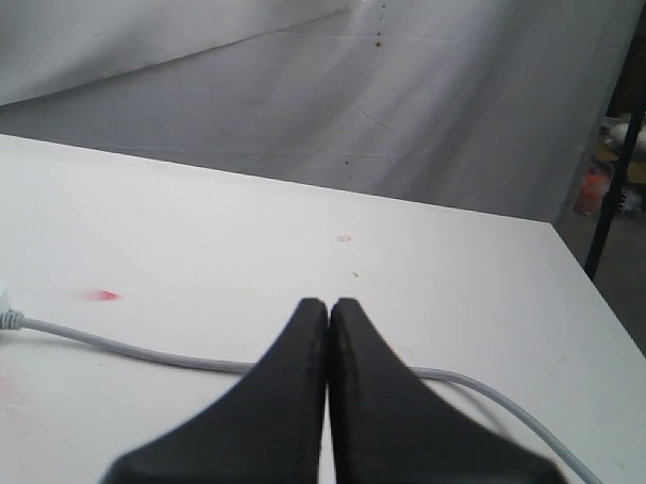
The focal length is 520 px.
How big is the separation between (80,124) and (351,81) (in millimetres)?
536

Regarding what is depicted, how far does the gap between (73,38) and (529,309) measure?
2.909 ft

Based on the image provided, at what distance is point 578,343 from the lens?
482 millimetres

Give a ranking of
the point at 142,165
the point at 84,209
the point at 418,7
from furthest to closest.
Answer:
the point at 418,7, the point at 142,165, the point at 84,209

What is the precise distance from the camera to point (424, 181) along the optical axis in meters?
1.086

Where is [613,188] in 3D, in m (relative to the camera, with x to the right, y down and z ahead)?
(0.557, -0.103, 1.013)

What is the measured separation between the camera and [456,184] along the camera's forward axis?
1.089 meters

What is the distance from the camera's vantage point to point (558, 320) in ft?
1.664

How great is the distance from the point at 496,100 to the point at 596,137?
0.224 meters

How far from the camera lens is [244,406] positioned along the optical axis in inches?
2.85

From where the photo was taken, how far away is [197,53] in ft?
3.145

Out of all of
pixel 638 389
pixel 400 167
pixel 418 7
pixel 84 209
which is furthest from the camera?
pixel 400 167

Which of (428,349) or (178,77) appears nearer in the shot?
(428,349)

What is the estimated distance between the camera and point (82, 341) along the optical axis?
1.259ft

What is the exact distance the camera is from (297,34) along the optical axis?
94.6cm

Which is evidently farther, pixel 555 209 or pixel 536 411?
pixel 555 209

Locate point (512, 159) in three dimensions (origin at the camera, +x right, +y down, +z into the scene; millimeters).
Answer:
(383, -168, 1061)

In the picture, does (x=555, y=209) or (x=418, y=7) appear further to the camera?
(x=555, y=209)

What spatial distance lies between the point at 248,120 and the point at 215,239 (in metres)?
0.549

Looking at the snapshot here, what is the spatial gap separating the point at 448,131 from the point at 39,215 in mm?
764

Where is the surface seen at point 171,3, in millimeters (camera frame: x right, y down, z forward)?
(-266, -420, 911)

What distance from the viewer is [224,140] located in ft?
3.426

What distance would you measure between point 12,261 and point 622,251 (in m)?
2.277
